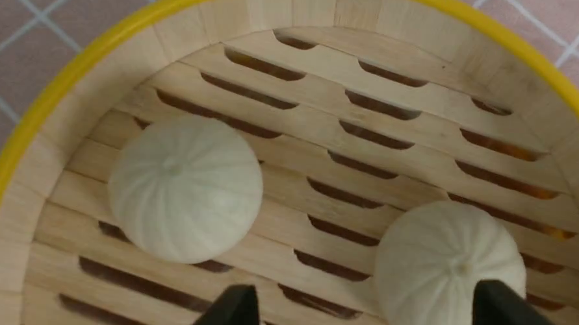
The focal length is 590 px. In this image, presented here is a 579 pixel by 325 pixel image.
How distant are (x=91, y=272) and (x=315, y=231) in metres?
0.08

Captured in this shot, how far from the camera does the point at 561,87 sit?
21.2 cm

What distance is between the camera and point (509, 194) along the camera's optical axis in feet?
0.74

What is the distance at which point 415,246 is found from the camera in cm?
20.4

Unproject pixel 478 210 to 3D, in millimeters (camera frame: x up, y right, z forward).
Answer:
(-18, 69, 210)

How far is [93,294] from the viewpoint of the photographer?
0.712 ft

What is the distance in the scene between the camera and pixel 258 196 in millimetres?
218

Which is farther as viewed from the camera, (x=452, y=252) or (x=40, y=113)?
(x=40, y=113)

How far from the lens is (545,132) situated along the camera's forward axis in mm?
223

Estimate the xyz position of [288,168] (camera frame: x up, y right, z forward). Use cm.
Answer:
(-0.2, 0.0, 23.4)

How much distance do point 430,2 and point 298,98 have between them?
0.07 metres

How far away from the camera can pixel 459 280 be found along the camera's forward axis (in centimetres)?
19.2

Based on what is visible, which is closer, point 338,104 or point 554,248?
point 554,248

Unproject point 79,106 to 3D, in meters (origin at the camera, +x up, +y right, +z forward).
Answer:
(0.021, -0.077, 0.226)

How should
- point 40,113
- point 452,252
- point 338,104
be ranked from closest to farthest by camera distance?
point 452,252 < point 40,113 < point 338,104

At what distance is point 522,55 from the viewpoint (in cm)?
21.7

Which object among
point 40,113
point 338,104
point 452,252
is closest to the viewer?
point 452,252

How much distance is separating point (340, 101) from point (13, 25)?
15.8 cm

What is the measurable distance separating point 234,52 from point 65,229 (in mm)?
98

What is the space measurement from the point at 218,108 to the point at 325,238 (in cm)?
6.9

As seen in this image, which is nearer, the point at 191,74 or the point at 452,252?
the point at 452,252

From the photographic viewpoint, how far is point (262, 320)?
214 millimetres

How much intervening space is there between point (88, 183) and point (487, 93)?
0.16 metres
